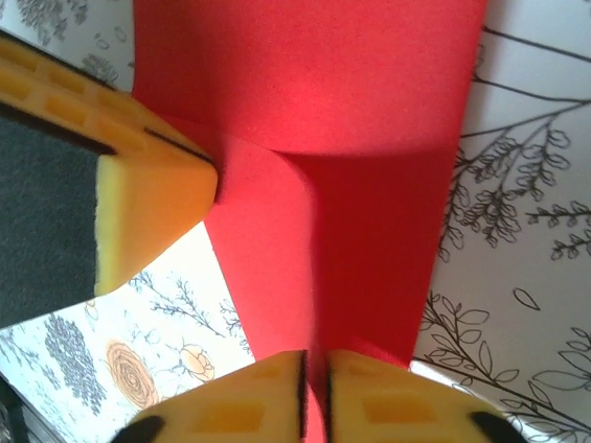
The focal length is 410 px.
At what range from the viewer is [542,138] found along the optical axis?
0.225 ft

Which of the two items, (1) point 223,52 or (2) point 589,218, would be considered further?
(1) point 223,52

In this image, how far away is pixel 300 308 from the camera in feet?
0.363

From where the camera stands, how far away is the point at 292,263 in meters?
0.107

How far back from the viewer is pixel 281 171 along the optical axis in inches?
3.98

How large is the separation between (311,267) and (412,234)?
0.094 ft

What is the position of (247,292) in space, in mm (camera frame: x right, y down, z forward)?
(-14, 21, 122)

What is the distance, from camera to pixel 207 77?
0.352ft

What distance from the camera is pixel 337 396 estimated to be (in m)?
0.069

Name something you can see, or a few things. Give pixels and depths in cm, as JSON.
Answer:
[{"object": "red sheet", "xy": [316, 88], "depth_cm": 8.9}]

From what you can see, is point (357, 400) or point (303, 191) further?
point (303, 191)

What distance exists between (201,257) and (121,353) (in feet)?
0.295

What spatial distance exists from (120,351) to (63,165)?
140mm

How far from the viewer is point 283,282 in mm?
111

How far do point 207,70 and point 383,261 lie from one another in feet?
0.218

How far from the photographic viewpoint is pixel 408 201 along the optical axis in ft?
0.278

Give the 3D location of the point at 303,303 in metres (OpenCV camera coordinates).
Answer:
(0.002, 0.022, 0.109)
